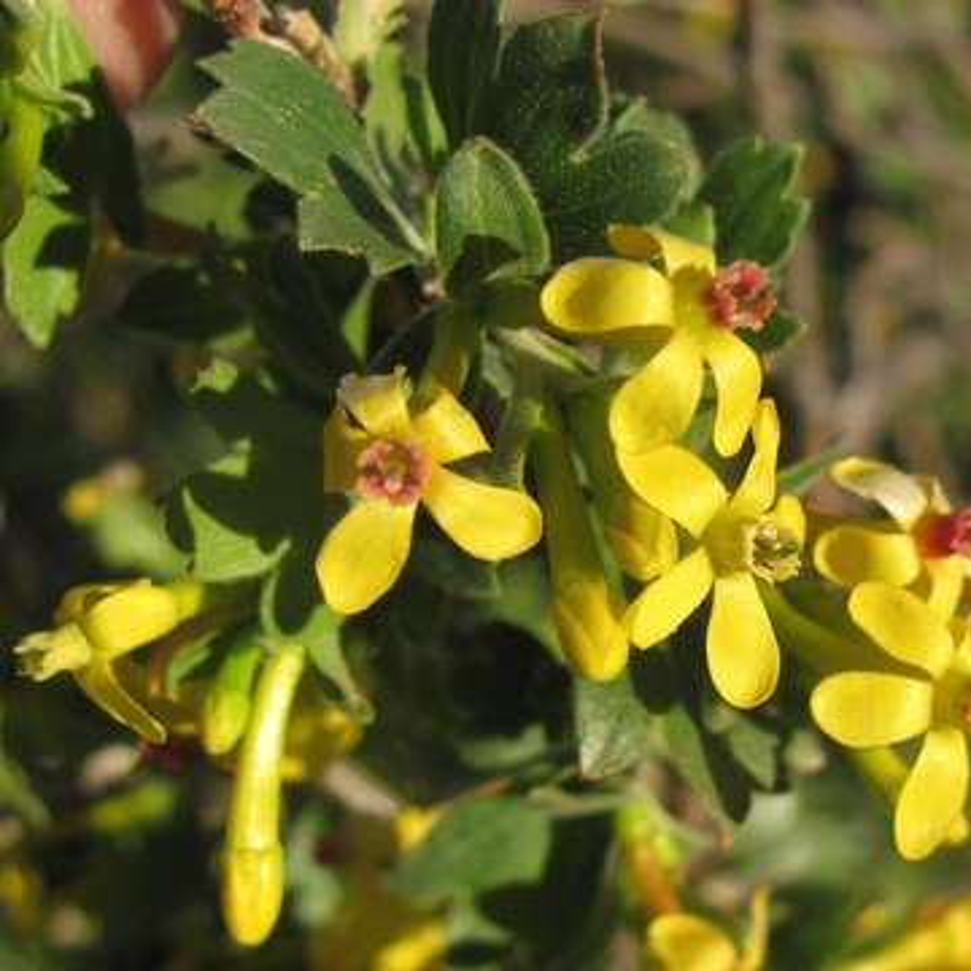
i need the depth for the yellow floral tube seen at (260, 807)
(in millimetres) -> 146
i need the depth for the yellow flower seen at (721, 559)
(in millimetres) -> 135
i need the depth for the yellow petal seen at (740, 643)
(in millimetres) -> 135
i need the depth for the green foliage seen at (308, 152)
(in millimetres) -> 138
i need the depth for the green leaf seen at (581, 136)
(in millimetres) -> 140
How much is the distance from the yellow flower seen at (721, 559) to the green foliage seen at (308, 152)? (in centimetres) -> 3.3
